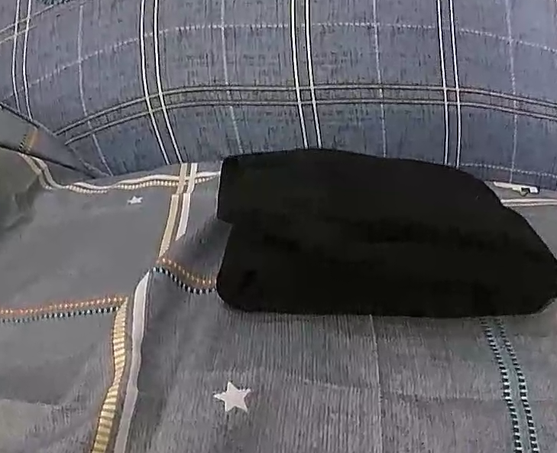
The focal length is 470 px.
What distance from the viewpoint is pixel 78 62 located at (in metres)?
0.47

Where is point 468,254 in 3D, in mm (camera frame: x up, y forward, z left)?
(-12, 256, -109)

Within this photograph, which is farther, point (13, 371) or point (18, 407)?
point (13, 371)

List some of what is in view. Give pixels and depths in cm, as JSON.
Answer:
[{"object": "grey star-print bedspread", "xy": [302, 436], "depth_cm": 20.2}, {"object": "big blue plaid pillow", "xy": [341, 15], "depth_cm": 46.7}]

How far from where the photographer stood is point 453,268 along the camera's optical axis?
25.5 centimetres

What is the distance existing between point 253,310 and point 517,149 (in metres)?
0.40

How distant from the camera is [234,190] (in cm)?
29.3

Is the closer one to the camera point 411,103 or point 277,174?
point 277,174

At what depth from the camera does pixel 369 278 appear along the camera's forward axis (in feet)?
0.85

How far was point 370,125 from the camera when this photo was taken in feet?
1.62

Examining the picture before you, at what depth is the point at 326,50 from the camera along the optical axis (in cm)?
47.4

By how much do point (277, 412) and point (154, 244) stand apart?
19.2cm

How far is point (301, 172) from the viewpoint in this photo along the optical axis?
308mm

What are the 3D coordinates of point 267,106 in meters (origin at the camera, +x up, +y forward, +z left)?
(0.128, 0.488, 0.010)

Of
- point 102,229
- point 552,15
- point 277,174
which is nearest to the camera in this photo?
point 277,174

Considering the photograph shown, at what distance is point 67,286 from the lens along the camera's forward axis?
0.32 meters

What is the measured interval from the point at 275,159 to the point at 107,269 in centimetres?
14.5

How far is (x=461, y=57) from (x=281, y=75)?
197 mm
